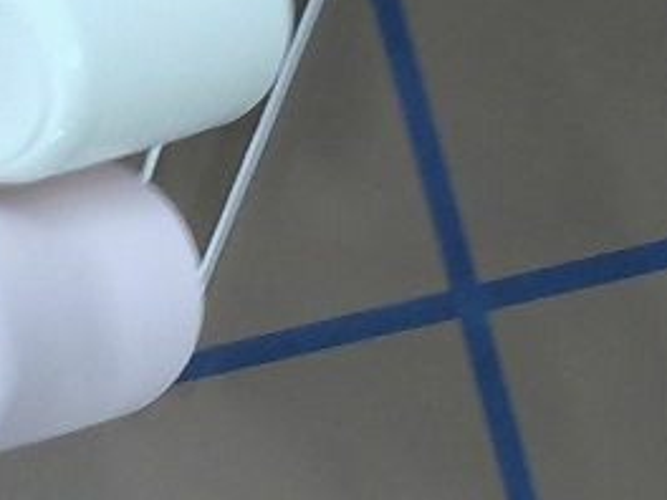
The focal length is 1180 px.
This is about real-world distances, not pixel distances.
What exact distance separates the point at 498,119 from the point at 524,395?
3.60 inches

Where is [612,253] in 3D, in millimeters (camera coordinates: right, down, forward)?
(91, 1, 381)

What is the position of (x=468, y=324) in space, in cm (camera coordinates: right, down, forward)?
(4.5, 2.5, 38.9)

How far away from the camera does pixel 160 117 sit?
25.9cm

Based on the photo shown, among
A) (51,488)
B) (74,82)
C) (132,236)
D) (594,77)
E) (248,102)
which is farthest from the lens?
(51,488)

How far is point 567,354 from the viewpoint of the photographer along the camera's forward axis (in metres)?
0.385

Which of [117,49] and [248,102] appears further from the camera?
[248,102]

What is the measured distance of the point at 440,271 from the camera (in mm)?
388

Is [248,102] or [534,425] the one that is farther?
[534,425]

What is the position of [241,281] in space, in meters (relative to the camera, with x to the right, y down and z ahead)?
(-0.031, 0.011, 0.397)

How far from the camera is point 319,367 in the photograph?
396 mm

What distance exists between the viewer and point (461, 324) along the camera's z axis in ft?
1.276

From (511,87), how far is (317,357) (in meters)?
0.111

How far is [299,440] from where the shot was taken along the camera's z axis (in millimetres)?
399

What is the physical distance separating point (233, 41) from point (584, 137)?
0.506ft

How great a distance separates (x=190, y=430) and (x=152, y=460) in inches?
0.67

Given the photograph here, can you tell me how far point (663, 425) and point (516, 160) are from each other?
0.327ft

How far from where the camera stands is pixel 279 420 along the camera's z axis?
1.309 feet

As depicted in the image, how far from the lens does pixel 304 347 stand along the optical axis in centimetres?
39.6

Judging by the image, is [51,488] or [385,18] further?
[51,488]

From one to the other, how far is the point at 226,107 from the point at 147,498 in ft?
0.595

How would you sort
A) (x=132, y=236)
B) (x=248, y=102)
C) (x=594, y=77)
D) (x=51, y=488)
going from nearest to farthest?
1. (x=132, y=236)
2. (x=248, y=102)
3. (x=594, y=77)
4. (x=51, y=488)

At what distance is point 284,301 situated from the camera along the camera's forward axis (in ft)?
1.299
